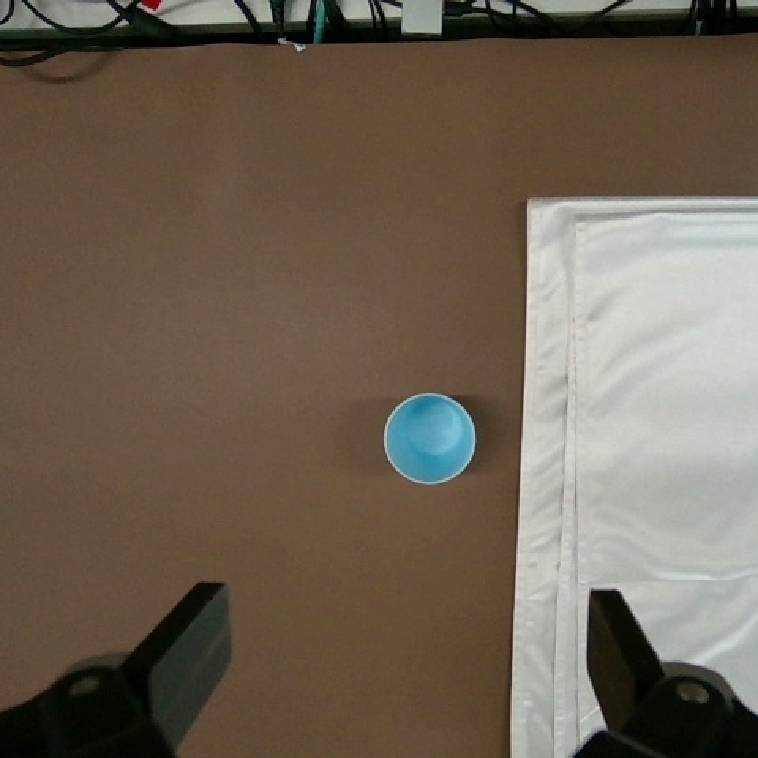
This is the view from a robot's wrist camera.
remaining stroke from the fingertips to the blue cup:
0.432 metres
